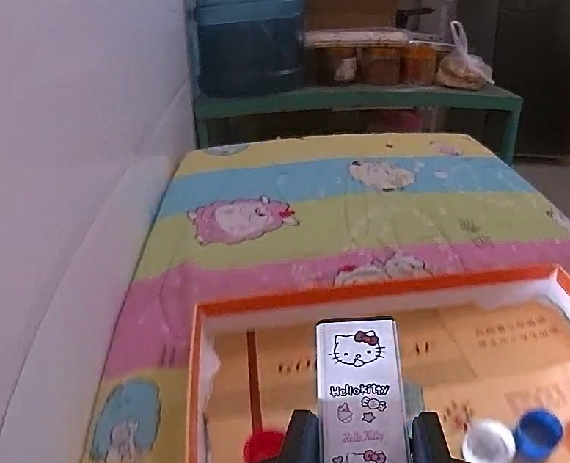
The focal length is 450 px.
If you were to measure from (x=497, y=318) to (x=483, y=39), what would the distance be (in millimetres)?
1968

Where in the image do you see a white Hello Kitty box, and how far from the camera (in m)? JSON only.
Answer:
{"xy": [369, 450], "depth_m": 0.106}

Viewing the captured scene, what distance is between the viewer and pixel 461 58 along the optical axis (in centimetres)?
104.8

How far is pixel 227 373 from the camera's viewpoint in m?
0.302

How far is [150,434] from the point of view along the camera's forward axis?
259mm

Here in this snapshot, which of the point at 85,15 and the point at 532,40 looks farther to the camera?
the point at 532,40

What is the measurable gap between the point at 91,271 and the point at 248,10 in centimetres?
82.2

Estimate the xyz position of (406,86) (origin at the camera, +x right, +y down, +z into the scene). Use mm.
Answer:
(289, -370, 1069)

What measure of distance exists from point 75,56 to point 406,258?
0.347 meters

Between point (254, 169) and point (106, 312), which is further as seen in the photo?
point (254, 169)

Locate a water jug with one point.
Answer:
(249, 17)

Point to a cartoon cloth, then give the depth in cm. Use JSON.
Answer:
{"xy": [347, 200], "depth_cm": 53.0}

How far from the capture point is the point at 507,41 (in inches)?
70.03

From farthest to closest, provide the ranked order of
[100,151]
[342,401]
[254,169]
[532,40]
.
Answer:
[532,40] > [254,169] > [100,151] > [342,401]

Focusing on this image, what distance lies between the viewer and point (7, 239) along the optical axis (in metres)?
0.224

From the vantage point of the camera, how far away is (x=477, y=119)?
2.097m

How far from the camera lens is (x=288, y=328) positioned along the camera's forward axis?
0.337 meters

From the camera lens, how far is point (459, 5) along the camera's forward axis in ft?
6.485

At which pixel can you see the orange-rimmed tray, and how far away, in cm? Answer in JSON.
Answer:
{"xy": [379, 293], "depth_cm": 33.4}

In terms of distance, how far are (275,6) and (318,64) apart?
0.190 metres

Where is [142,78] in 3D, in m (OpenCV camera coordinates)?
(-0.190, -0.203, 0.551)
